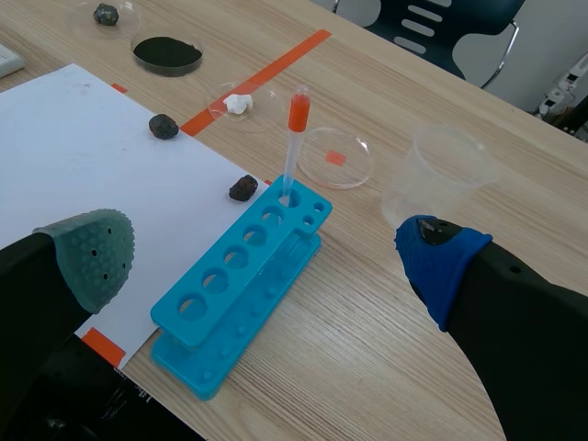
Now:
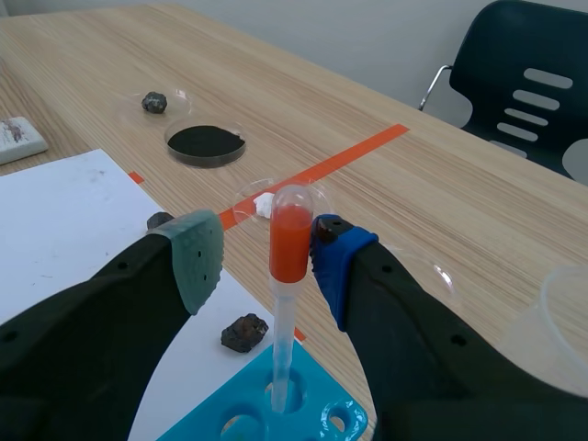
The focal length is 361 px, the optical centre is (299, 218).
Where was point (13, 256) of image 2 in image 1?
[50, 158]
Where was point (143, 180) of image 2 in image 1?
[126, 90]
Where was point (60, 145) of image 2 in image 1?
[33, 61]
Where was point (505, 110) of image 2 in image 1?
[408, 7]
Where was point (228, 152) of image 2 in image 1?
[192, 62]
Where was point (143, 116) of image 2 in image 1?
[97, 28]
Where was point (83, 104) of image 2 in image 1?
[29, 16]
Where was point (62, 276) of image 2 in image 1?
[98, 168]
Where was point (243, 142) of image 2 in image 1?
[200, 52]
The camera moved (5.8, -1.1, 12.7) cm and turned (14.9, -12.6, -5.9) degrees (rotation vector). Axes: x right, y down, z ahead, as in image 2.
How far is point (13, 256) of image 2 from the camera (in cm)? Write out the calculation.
Match in image 1: (50, 158)
Lens distortion: too large to triangulate
Depth ≈ 26.7 cm
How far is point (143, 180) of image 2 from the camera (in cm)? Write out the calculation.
Match in image 1: (126, 90)
Lens distortion: small
Without the rotation = (126, 90) rotated by (-14.9, 12.6, 5.9) degrees = (230, 183)
Shift in x = 230 - 143 = 87 px
Pixels from centre = 230 - 299 = -69 px
Depth = (focal length · move right - pixels from centre · move ahead) / shift = (361 · 5.8 - (-69) · 12.7) / 87 = (2093.8 - (-876.3)) / 87 = 2970.1 / 87 = 34.1 cm
